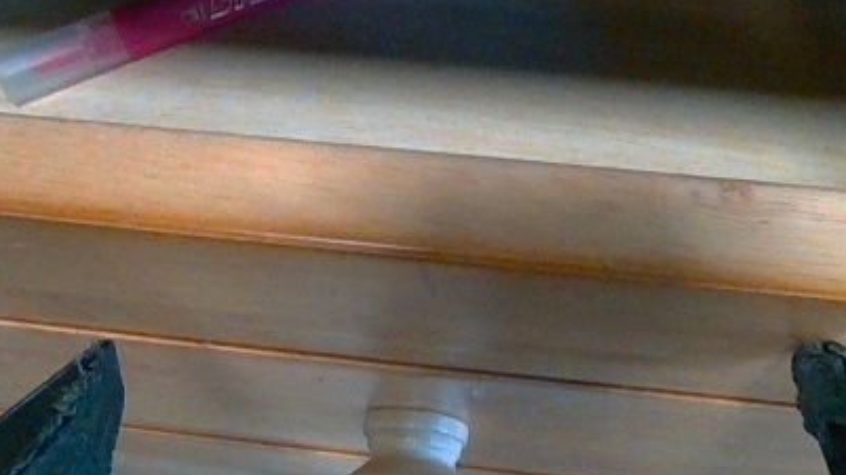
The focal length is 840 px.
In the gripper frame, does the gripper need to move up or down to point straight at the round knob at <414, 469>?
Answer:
down
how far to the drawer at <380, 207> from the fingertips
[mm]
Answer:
23 millimetres
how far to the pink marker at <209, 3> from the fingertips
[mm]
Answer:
159 millimetres
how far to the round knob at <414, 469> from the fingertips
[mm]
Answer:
36 millimetres
